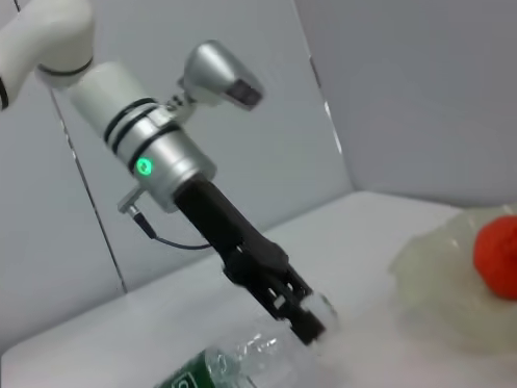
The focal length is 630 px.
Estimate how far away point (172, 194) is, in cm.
55.6
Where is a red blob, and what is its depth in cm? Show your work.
Pixel: (494, 252)
Edges: (495, 221), (495, 292)
Span in the image = 292 - 221 = 71 px
Actual span: about 6.3 cm
Depth = focal length * actual span / span in the image = 630 * 6.3 / 71 = 55.9 cm
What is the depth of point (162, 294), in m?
0.872
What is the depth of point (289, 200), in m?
1.007
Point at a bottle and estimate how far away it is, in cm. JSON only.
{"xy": [261, 356], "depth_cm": 51.2}
